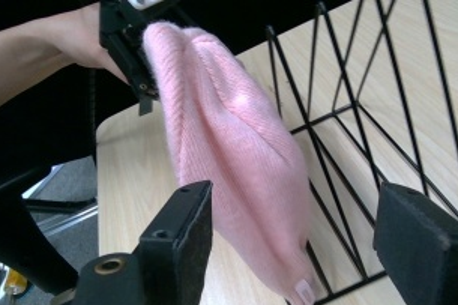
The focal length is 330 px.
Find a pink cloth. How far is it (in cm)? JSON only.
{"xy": [233, 146], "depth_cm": 16.6}
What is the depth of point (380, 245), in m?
0.101
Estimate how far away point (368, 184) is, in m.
0.315
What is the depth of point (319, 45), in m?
0.473
